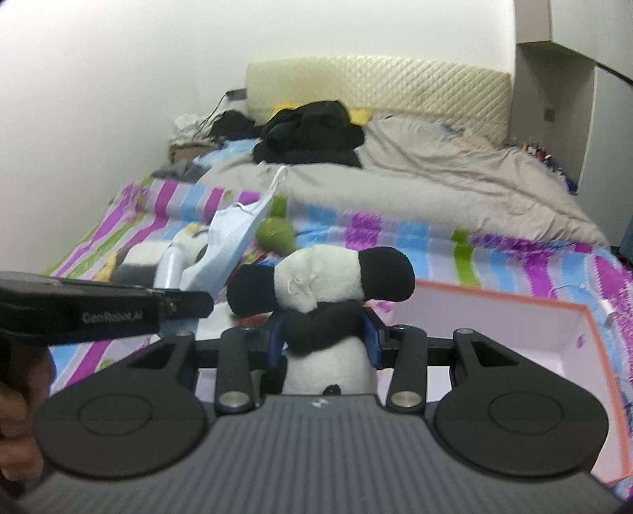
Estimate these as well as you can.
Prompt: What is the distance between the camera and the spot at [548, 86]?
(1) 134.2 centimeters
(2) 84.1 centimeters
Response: 1

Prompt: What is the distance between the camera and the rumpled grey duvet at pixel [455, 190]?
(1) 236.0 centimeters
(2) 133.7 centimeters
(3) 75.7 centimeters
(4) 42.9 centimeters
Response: 3

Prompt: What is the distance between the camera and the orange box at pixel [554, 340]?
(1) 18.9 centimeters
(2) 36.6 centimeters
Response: 2

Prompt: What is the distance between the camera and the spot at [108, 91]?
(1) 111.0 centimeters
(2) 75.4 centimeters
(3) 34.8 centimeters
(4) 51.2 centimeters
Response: 1

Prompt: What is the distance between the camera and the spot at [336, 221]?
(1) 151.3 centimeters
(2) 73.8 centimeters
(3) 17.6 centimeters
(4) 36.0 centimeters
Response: 2

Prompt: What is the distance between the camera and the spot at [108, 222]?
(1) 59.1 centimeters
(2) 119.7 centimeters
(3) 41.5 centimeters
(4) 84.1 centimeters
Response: 4

